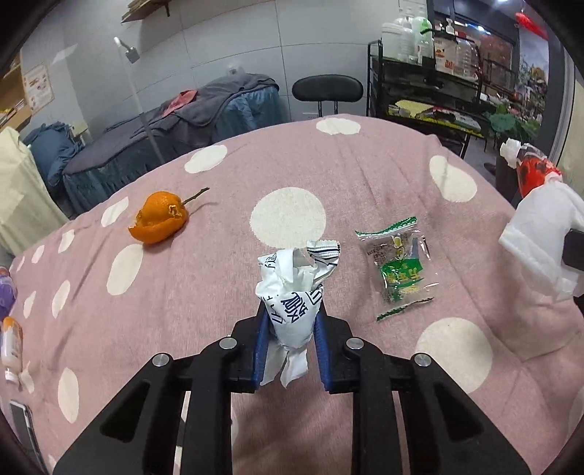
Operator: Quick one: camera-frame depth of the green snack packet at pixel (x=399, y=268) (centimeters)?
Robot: The depth of the green snack packet at pixel (x=399, y=268) is 17.5 cm.
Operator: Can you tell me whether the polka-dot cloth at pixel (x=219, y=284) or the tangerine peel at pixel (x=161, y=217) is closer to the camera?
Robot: In the comparison between the polka-dot cloth at pixel (x=219, y=284) and the tangerine peel at pixel (x=161, y=217), the closer to the camera is the polka-dot cloth.
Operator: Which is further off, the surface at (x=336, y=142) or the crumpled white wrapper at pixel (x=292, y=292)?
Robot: Of the surface at (x=336, y=142) and the crumpled white wrapper at pixel (x=292, y=292), the more remote from the camera is the surface at (x=336, y=142).
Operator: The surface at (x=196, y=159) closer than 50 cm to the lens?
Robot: yes
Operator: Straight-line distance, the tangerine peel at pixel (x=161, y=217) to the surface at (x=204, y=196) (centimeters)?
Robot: From the tangerine peel at pixel (x=161, y=217) to the surface at (x=204, y=196) it is 5.8 cm.
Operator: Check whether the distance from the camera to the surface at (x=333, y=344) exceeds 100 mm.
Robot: no
